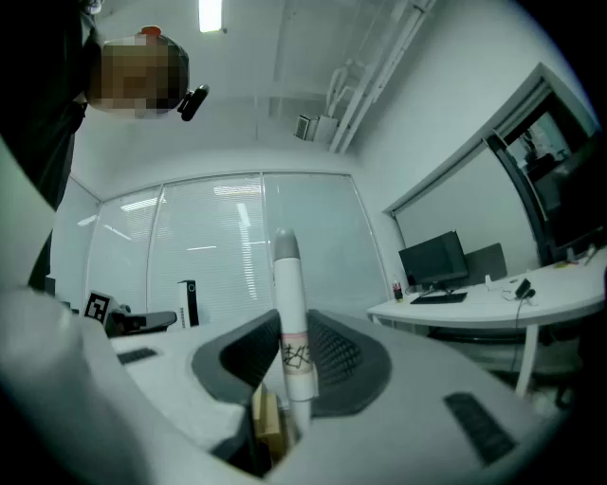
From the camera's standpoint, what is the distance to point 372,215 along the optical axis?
1.56 meters

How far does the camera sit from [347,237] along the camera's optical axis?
1.42 m

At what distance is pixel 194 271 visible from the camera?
3.355 ft

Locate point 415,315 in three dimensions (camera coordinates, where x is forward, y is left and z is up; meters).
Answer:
(0.705, -0.729, -0.457)

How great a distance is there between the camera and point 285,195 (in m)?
1.43

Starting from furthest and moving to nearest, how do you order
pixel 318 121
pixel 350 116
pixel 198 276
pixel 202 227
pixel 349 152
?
pixel 349 152
pixel 318 121
pixel 350 116
pixel 202 227
pixel 198 276

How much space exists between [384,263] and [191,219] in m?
1.98

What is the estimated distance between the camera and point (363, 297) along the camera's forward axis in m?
1.26

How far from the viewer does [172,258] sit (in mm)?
1001

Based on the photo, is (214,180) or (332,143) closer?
(214,180)

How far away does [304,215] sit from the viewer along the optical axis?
1.40 m

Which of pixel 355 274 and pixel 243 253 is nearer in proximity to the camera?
pixel 243 253

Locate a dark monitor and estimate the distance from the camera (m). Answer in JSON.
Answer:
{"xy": [433, 262], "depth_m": 0.925}

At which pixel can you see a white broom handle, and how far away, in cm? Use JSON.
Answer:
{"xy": [289, 323], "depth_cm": 8.7}

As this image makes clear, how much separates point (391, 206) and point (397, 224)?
29.3cm

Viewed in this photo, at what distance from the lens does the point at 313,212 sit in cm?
143.1

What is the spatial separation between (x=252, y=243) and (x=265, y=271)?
0.26 metres

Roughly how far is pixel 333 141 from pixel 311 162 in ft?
1.49

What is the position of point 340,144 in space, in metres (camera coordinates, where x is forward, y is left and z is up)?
(1.745, -0.557, 1.397)
